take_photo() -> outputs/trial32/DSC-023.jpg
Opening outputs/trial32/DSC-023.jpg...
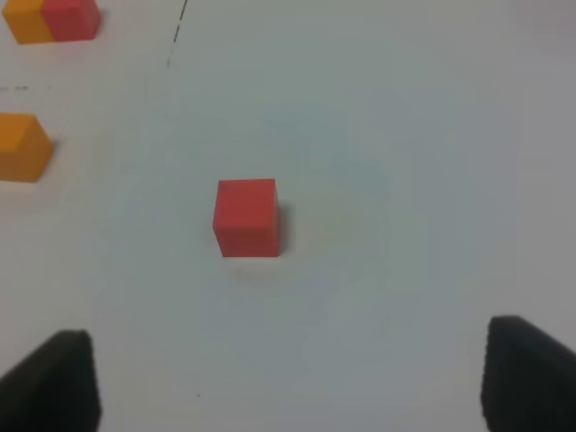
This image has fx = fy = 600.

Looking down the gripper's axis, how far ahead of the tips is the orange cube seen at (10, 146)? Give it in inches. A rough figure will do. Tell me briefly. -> Around 14 in forward.
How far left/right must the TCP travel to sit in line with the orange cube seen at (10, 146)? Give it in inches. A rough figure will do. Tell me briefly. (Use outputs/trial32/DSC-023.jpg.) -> Estimate: 8 in to the left.
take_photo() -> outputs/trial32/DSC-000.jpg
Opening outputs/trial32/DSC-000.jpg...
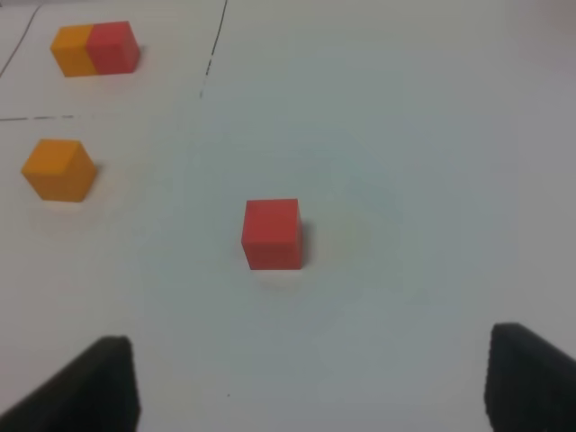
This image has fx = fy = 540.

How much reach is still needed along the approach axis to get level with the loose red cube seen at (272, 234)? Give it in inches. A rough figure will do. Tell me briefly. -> Roughly 10 in.
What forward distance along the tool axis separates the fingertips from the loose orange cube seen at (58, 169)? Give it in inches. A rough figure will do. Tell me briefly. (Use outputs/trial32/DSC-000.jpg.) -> Approximately 14 in.
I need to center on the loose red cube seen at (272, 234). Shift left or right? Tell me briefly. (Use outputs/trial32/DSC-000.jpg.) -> Should be left.
